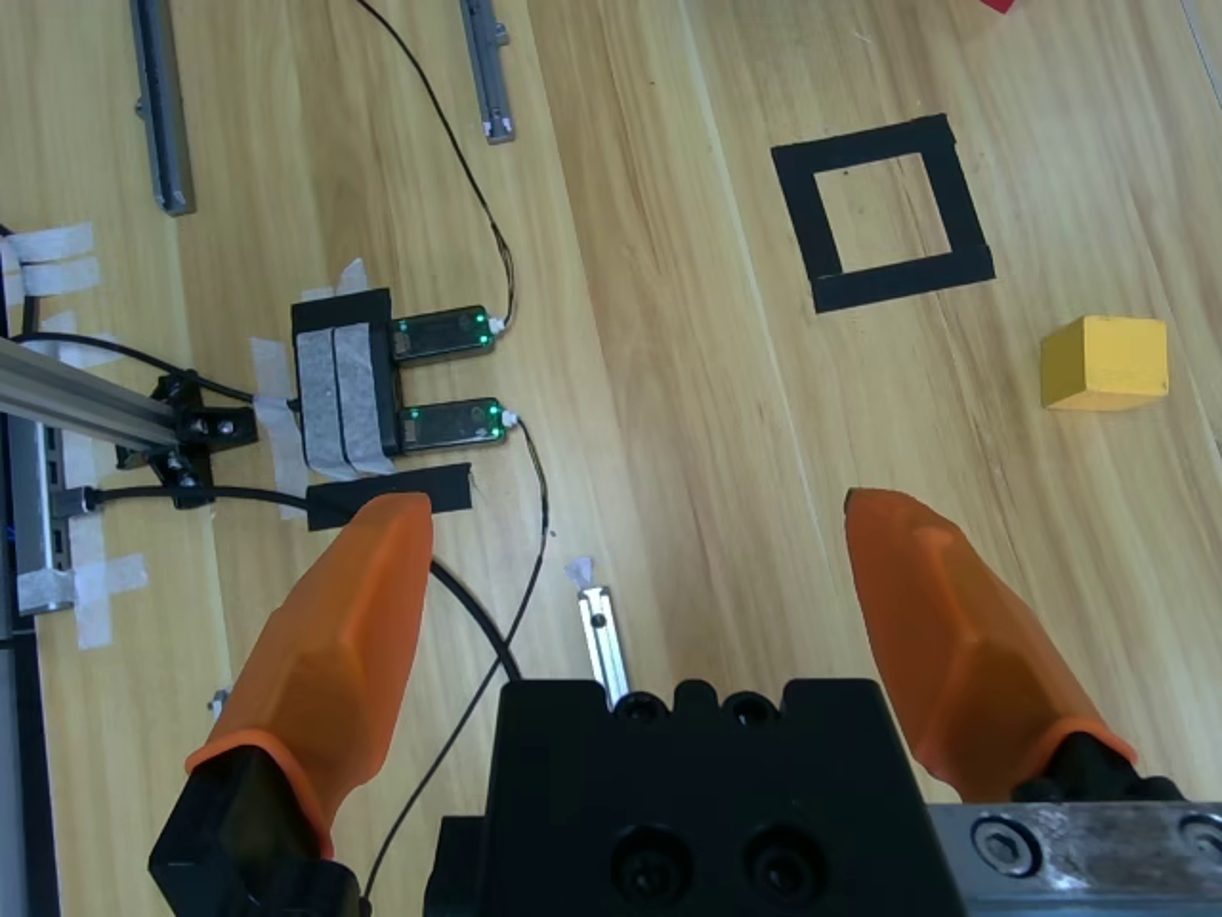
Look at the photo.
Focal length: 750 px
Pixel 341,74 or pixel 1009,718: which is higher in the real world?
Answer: pixel 1009,718
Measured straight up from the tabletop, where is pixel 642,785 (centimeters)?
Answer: 31.9
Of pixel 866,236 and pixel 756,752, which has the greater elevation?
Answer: pixel 756,752
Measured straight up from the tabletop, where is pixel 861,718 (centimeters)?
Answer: 31.2
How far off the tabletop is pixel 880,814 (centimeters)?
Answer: 32.1
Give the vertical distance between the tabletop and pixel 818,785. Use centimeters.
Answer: 31.9
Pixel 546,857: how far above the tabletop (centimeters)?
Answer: 32.5
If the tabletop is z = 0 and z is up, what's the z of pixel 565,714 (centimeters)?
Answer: 31.2
